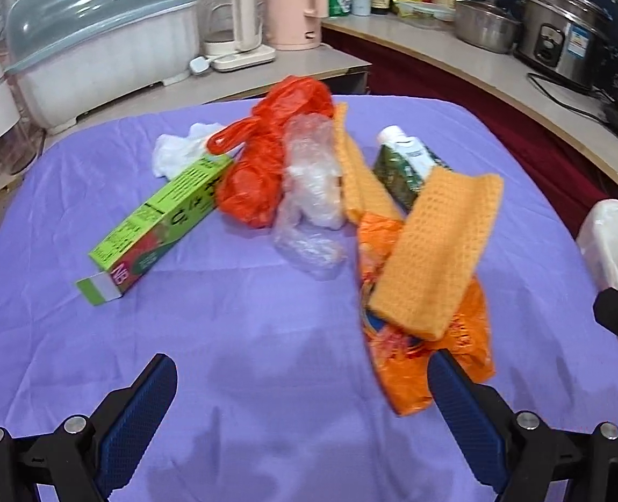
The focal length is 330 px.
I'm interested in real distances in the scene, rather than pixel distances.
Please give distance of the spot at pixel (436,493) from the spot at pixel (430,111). Around 46.4cm.
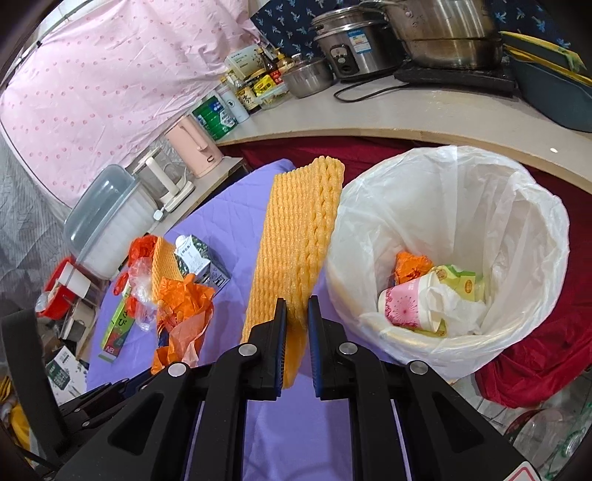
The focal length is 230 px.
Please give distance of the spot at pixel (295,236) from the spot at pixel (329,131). Around 33.6cm.
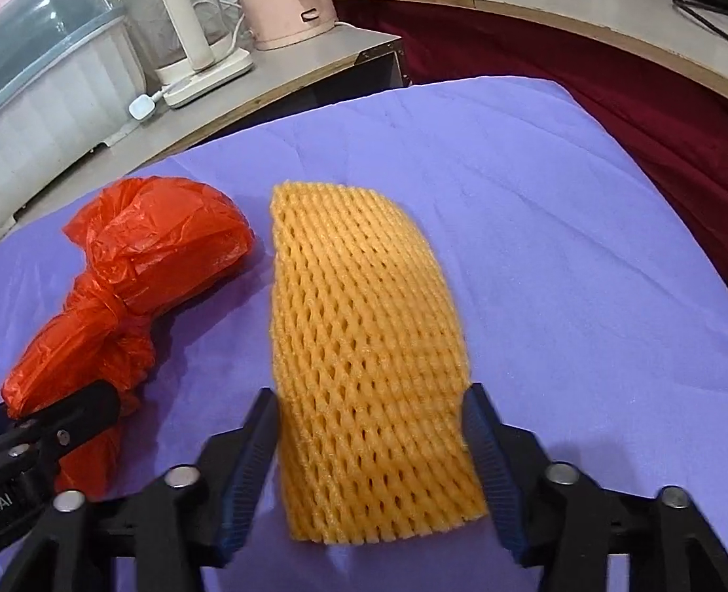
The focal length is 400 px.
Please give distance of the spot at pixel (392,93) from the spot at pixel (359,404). Around 24.0cm.
